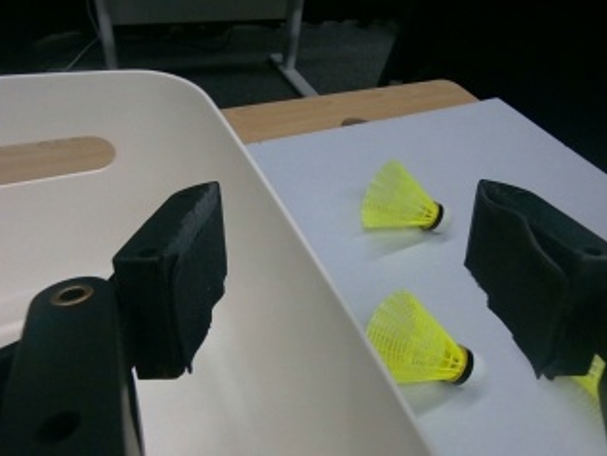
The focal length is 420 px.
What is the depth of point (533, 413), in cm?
28.7
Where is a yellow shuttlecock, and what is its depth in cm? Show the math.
Pixel: (420, 353)
Opposite edges: (376, 311), (447, 380)
Size in pixels = sqrt((447 - 376)**2 + (380 - 311)**2) = 99 px
True size ~ 6.5 cm
Distance = focal length * true size / size in pixels = 420 * 6.5 / 99 = 27.6 cm
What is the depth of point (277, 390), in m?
0.232
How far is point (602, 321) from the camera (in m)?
0.073
